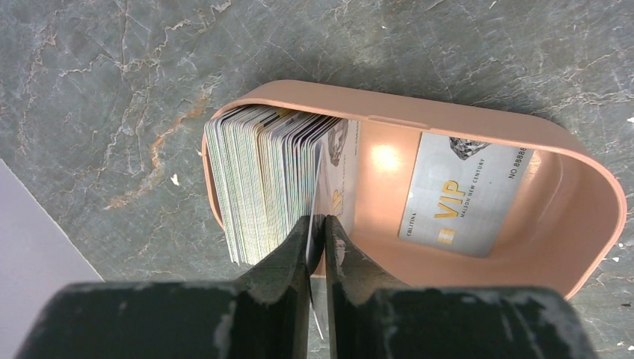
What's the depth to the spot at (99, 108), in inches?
9.0
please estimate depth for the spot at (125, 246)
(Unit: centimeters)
31.5
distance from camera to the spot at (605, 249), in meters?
0.131
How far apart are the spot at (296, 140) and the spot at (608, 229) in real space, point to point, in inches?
5.2
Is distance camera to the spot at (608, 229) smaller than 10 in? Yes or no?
yes
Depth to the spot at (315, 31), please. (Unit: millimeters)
162
